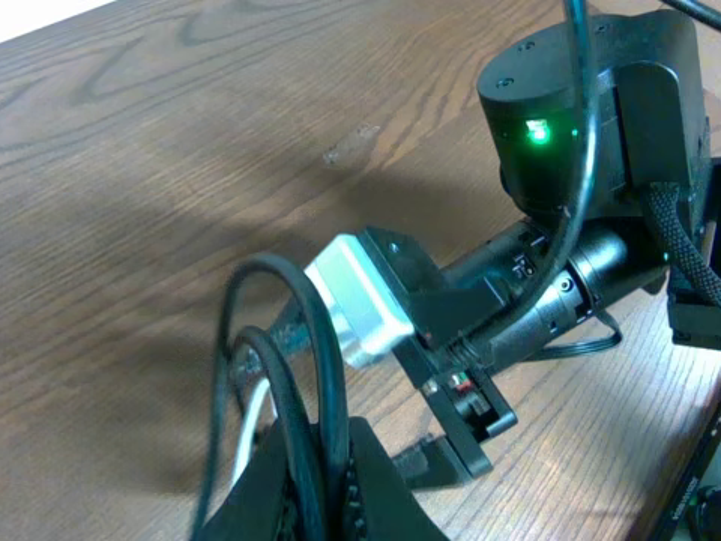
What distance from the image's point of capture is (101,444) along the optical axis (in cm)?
33.4

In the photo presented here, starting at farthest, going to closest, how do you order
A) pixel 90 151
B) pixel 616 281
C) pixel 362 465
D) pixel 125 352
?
pixel 90 151
pixel 125 352
pixel 616 281
pixel 362 465

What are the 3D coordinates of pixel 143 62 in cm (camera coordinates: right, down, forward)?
(-22.9, -22.0, 49.6)

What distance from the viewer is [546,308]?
217 millimetres

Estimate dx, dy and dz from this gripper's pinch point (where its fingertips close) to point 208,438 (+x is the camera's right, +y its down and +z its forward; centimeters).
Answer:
(-10.6, 9.1, 26.1)

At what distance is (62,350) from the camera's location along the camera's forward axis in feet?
1.160

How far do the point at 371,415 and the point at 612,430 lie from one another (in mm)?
222

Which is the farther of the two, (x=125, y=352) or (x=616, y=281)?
(x=125, y=352)

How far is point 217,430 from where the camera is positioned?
36.0cm

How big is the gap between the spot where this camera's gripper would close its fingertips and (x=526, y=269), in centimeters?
15.5

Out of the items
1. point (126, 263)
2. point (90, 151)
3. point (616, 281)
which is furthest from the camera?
point (90, 151)

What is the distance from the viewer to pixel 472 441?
20.0 centimetres

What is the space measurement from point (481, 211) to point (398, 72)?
20.2 cm

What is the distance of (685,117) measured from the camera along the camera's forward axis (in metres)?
0.178

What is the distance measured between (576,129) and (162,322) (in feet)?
1.070

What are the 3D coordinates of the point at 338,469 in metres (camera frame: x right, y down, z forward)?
(-0.004, 0.032, 0.078)

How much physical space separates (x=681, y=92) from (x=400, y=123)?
1.301ft

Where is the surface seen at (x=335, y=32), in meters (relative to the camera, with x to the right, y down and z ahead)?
(-0.031, -0.290, 0.591)

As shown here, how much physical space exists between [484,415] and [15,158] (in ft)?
1.461

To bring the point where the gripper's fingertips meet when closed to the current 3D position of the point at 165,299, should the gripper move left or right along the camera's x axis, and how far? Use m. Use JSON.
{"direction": "left", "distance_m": 0.153}

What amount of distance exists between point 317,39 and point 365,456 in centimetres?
58.9

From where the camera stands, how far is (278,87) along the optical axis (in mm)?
529

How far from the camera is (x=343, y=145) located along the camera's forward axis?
0.516 meters

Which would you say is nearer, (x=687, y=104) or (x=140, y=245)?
(x=687, y=104)

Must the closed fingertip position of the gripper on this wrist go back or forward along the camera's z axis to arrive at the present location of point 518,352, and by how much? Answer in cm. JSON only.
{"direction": "forward", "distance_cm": 12.5}

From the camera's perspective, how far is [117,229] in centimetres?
40.9

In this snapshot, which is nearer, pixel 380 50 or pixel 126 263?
pixel 126 263
